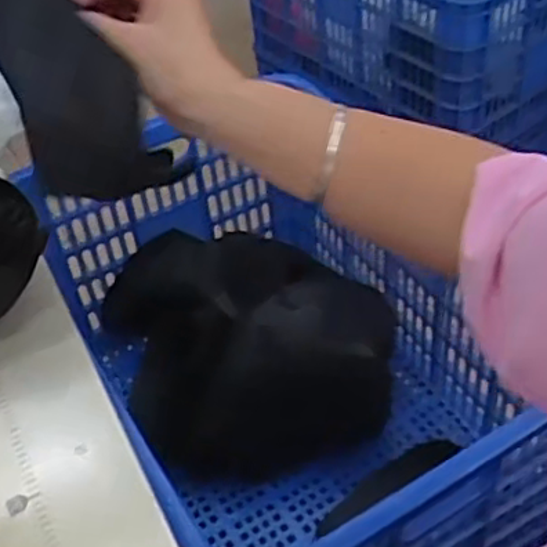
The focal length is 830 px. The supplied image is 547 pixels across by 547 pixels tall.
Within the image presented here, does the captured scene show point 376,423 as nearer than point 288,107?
No

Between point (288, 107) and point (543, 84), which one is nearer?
point (288, 107)

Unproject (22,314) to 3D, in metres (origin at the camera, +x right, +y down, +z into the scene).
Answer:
(-0.165, 0.027, 0.552)

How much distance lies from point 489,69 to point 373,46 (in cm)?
22.2

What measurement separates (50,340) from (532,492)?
0.475 meters

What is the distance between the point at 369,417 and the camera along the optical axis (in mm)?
942

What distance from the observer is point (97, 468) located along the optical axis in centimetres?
47.6

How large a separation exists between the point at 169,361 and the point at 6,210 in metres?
0.453

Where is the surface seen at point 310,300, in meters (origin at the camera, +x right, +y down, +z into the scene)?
(0.045, 0.033, 1.014)

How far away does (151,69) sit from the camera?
45.7 centimetres

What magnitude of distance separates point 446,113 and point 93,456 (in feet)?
3.114

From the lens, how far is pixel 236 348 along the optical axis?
0.961 metres

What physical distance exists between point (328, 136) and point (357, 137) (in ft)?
0.054

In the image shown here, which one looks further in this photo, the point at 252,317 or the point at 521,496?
the point at 252,317

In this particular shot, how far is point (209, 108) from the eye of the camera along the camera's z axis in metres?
0.461

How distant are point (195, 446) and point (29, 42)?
0.624 m

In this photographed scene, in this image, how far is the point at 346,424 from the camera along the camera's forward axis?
0.944 metres

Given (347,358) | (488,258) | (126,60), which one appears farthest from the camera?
(347,358)

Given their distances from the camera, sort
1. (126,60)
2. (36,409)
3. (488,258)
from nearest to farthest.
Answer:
1. (488,258)
2. (126,60)
3. (36,409)

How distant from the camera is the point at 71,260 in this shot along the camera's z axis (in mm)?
1064

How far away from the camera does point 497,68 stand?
48.81 inches

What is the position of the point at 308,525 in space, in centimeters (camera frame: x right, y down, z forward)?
(3.9, 28.1, 93.5)

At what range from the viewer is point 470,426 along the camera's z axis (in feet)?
3.214
